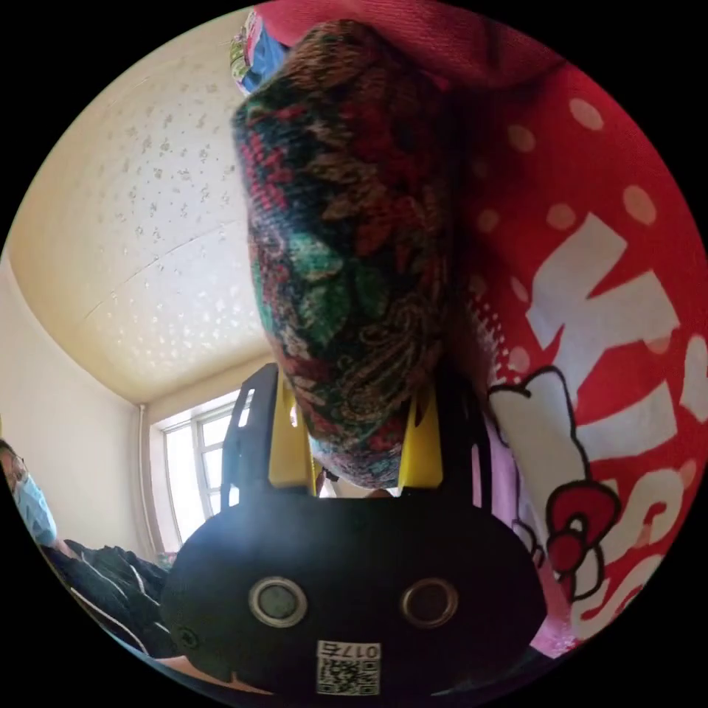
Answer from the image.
camera depth of the point at <183, 465>: 1.51 meters.
the point at <217, 386> distance from lens: 1.68 meters.
the point at <198, 459> depth value: 1.51 meters.
the point at <204, 201> vs the point at <205, 484> closest: The point at <204, 201>.
the point at <230, 387> distance from lens: 1.68 meters.
